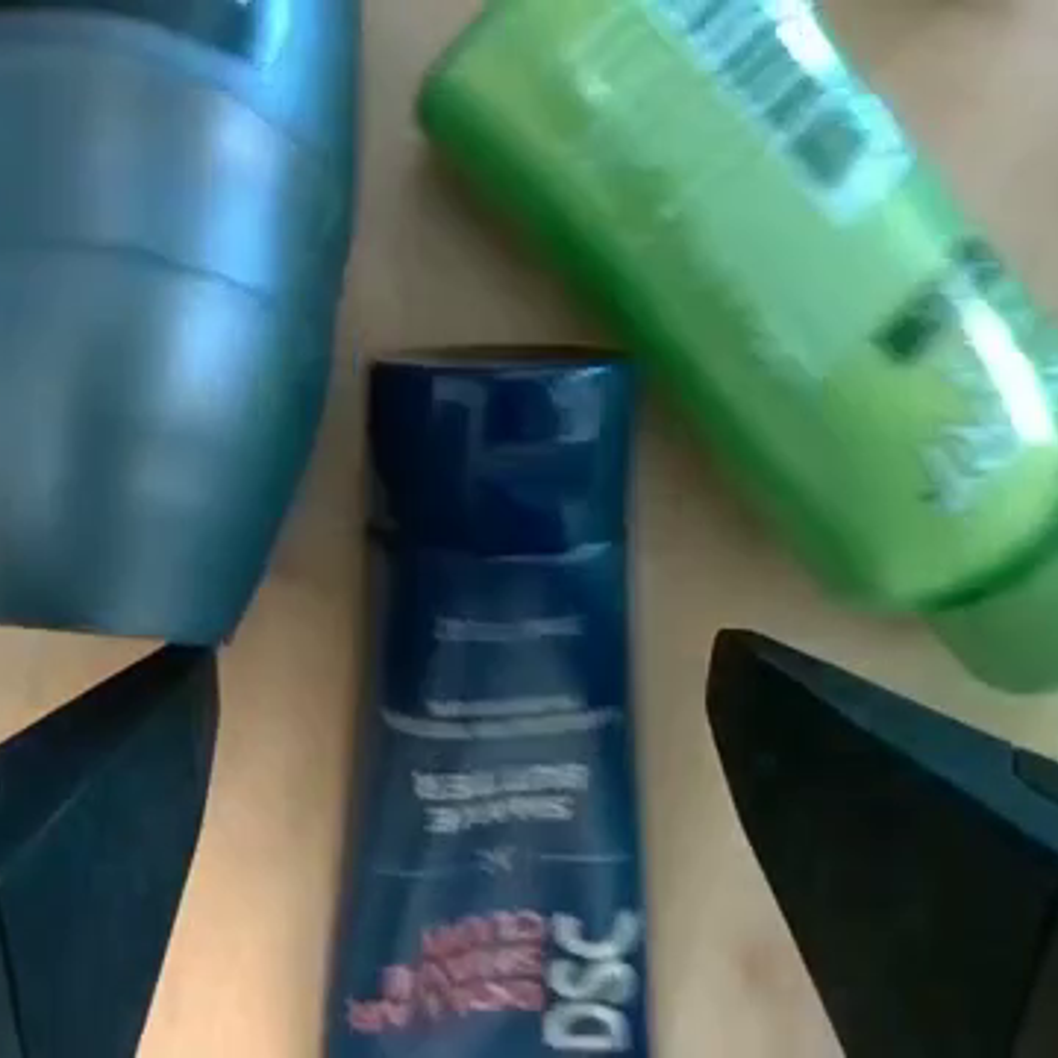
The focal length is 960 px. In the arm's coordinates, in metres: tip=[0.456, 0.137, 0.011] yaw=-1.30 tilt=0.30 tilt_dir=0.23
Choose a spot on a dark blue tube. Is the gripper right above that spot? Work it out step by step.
Dark blue tube: at (486, 733)
Spot straight below the gripper: (490, 692)
Error right in the picture ≈ -0.001 m
Error up in the picture ≈ -0.003 m
Picture right, in the arm's axes = (cos(yaw), sin(yaw)) = (cos(-1.30), sin(-1.30)) = (0.267, -0.964)
Picture up, in the arm's axes = (-sin(yaw), cos(yaw)) = (0.964, 0.267)
Move = error right * picture right + error up * picture up = -0.001 * (0.267, -0.964) + (-0.003) * (0.964, 0.267) = (-0.003, 0.000) m
Goal = tip + move = (0.456, 0.137) + (-0.003, 0.000) = (0.453, 0.137) m
Distance to move = sqrt((-0.003)^2 + 0.000^2) = 0.003 m
Lined up (within 0.02 m)? 0.003 < 0.02, so yes
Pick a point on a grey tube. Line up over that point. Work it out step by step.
Grey tube: at (110, 324)
Spot straight below the gripper: (490, 692)
Error right in the picture ≈ -0.034 m
Error up in the picture ≈ 0.038 m
Picture right, in the arm's axes = (cos(yaw), sin(yaw)) = (cos(-1.30), sin(-1.30)) = (0.267, -0.964)
Picture up, in the arm's axes = (-sin(yaw), cos(yaw)) = (0.964, 0.267)
Move = error right * picture right + error up * picture up = -0.034 * (0.267, -0.964) + 0.038 * (0.964, 0.267) = (0.028, 0.043) m
Goal = tip + move = (0.456, 0.137) + (0.028, 0.043) = (0.484, 0.180) m
Distance to move = sqrt(0.028^2 + 0.043^2) = 0.051 m
Lined up before moving (within 0.02 m)? 0.051 >= 0.02, so no
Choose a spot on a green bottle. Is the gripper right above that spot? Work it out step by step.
Green bottle: at (786, 324)
Spot straight below the gripper: (490, 692)
Error right in the picture ≈ 0.029 m
Error up in the picture ≈ 0.041 m
Picture right, in the arm's axes = (cos(yaw), sin(yaw)) = (cos(-1.30), sin(-1.30)) = (0.267, -0.964)
Picture up, in the arm's axes = (-sin(yaw), cos(yaw)) = (0.964, 0.267)
Move = error right * picture right + error up * picture up = 0.029 * (0.267, -0.964) + 0.041 * (0.964, 0.267) = (0.047, -0.017) m
Goal = tip + move = (0.456, 0.137) + (0.047, -0.017) = (0.503, 0.120) m
Distance to move = sqrt(0.047^2 + (-0.017)^2) = 0.050 m
Lined up (within 0.02 m)? 0.050 >= 0.02, so no
